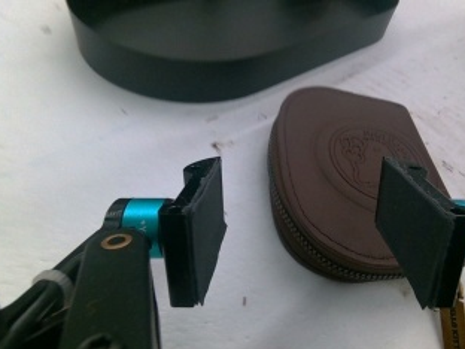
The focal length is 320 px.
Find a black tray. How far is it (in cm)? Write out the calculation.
Position in the image: (181, 49)
Opposite edges: (81, 50), (350, 50)
Size in the image = 350 − 81 = 269 px
Physical size ≈ 19.8 cm
Depth = focal length × physical size / size in the image = 320 × 19.8 / 269 = 23.6 cm
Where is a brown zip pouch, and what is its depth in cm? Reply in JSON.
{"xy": [339, 130], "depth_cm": 16.6}
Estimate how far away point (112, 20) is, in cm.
24.2
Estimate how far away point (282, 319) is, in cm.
12.9
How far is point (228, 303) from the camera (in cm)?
12.9
